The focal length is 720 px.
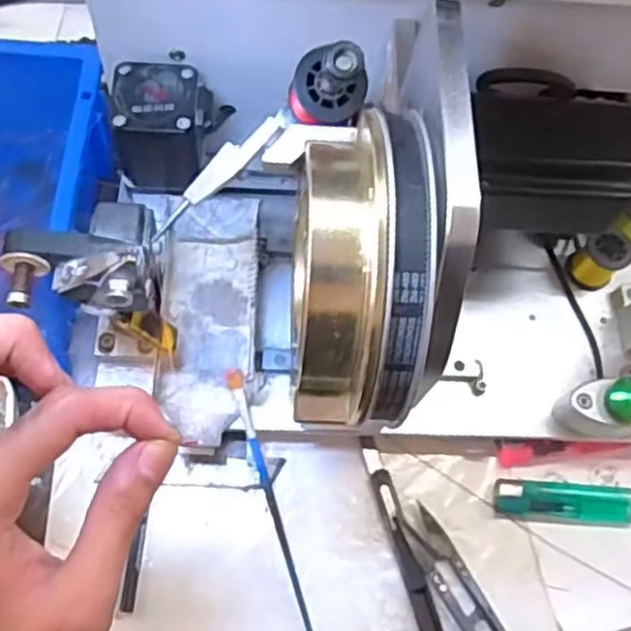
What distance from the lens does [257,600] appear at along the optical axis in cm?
37.2

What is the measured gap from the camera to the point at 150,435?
0.807 ft

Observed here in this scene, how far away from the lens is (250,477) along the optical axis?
396 mm

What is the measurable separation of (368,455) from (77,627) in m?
0.21

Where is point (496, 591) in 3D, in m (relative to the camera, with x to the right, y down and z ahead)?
(0.097, 0.148, 0.387)

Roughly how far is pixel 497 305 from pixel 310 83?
0.702 ft

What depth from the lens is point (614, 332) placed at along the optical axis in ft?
1.41

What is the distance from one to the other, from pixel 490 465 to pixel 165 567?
0.617 ft

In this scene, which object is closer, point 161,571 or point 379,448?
point 161,571

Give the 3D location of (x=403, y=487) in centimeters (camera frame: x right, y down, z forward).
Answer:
(4.9, 9.6, 40.4)

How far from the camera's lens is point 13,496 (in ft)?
0.72

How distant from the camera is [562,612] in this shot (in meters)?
0.39

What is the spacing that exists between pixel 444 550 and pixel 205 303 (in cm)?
18.9

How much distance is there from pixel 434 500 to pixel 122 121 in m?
0.26

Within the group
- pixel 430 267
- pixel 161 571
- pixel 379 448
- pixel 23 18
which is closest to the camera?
pixel 430 267

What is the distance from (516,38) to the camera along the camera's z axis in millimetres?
358

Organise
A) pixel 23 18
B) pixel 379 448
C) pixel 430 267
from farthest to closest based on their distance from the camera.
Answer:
1. pixel 23 18
2. pixel 379 448
3. pixel 430 267

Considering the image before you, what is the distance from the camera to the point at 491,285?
0.43 metres

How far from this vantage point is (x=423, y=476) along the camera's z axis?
0.41m

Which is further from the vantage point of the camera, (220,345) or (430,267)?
(220,345)

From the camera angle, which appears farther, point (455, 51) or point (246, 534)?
point (246, 534)

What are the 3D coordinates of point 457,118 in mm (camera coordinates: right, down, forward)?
(47, -66, 240)

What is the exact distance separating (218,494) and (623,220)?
0.949 ft
